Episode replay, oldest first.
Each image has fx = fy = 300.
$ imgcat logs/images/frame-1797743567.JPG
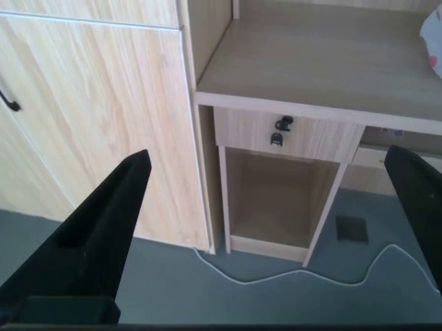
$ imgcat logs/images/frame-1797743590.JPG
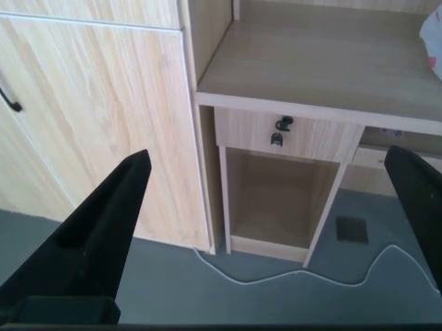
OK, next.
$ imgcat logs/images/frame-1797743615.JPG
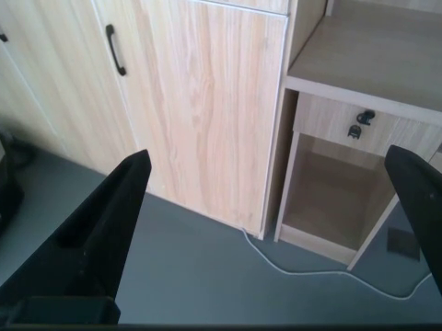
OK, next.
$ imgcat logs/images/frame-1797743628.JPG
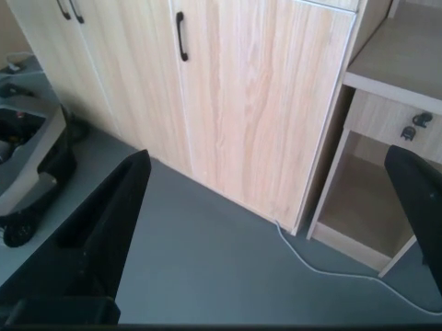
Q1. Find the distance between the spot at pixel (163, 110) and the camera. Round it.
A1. About 1.02 m from the camera.

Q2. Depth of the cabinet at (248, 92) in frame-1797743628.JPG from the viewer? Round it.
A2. Roughly 0.77 m from the viewpoint.

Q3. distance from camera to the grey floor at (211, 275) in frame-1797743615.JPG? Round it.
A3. Around 1.01 m.

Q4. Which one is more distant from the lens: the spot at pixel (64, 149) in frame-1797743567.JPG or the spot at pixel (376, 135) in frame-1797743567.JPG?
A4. Probably the spot at pixel (64, 149) in frame-1797743567.JPG.

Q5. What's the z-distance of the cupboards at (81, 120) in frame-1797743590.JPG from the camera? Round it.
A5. Estimated at 0.68 m.

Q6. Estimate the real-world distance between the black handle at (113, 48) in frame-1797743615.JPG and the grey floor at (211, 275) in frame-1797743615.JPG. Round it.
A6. Roughly 0.73 m in a straight line.

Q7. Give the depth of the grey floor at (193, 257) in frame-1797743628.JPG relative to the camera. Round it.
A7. It's about 1.05 m away.

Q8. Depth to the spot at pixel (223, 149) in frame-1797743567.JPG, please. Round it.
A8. I'd say 0.68 m.

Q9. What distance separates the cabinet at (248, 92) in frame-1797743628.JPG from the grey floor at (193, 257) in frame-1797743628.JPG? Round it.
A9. approx 0.60 m

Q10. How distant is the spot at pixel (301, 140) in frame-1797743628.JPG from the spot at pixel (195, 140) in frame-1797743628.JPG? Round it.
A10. 0.38 m or so.

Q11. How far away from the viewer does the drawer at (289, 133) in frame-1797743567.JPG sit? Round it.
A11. Depth: 0.60 m.

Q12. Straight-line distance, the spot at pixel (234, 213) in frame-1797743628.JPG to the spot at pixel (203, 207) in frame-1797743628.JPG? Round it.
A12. approx 0.12 m

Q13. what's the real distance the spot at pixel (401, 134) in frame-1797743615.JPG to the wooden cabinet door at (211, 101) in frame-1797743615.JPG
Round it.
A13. They're about 0.41 m apart.

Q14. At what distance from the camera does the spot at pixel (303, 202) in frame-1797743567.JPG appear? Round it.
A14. I'd say 1.04 m.

